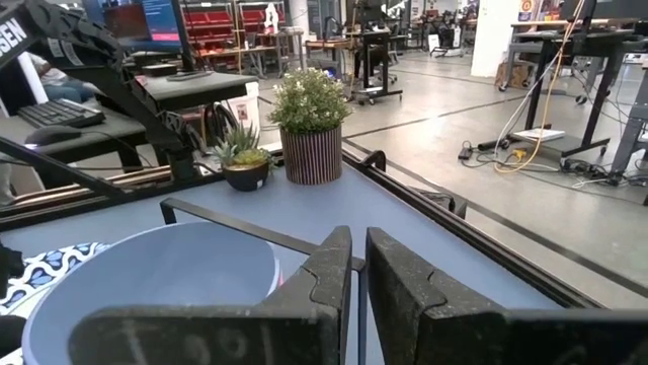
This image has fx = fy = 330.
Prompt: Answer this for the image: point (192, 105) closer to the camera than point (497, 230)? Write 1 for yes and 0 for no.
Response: 1

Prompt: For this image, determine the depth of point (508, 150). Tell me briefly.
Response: Depth: 3.08 m.

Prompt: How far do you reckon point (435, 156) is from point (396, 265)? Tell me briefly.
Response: approx 3.14 m

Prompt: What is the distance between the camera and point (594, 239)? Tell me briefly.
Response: The depth is 1.85 m.

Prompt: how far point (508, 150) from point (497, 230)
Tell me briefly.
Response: Straight line: 1.41 m.

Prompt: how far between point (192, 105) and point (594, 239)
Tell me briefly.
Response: The distance is about 2.19 m.

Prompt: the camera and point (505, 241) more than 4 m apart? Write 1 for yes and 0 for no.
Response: 0

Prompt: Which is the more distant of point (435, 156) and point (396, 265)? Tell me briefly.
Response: Point (435, 156) is deeper.

